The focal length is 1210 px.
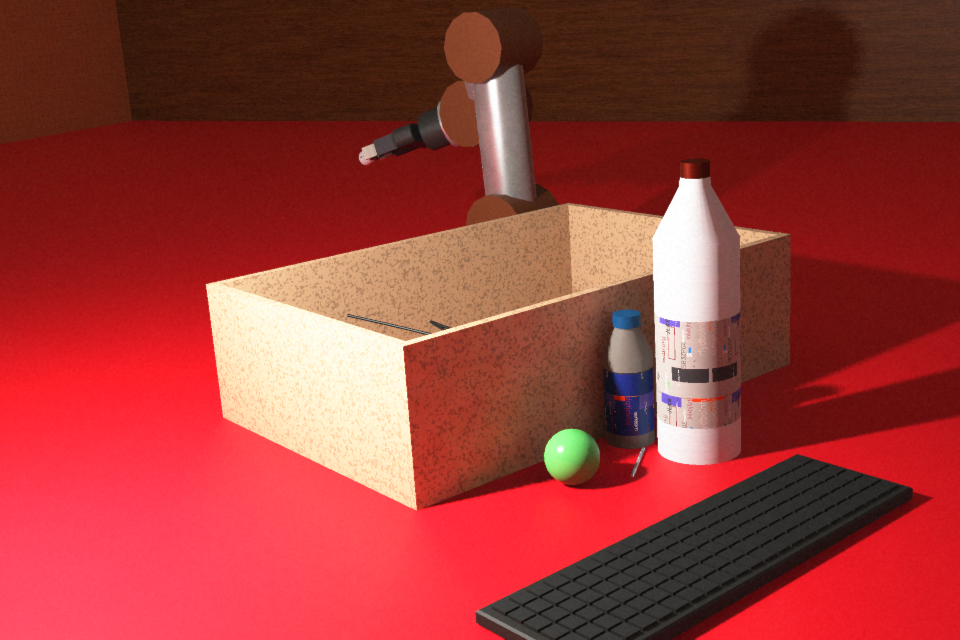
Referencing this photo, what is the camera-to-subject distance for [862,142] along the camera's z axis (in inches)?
131.46

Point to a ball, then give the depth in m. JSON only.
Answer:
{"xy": [572, 456], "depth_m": 1.206}

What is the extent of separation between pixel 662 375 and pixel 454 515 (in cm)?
26.5

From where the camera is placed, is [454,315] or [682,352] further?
[454,315]

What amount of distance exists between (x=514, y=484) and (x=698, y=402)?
207 millimetres

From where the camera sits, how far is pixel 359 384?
123.1cm

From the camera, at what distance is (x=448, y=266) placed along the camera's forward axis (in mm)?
1674

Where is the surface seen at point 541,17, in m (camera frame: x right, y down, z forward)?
(0.212, -1.044, 4.192)

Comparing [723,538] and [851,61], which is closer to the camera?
[723,538]

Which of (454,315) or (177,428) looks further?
(454,315)

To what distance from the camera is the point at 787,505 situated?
1119 mm

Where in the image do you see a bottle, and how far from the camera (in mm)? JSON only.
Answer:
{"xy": [697, 324], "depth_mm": 1224}

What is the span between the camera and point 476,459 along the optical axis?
1.24m

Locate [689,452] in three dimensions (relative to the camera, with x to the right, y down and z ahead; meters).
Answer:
(0.218, 0.138, 1.264)

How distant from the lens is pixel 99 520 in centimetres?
122.6

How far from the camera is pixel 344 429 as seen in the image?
127.5cm

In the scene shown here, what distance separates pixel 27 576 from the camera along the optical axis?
3.659 ft

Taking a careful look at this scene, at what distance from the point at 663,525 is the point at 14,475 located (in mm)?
735

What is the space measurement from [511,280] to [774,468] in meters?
0.64
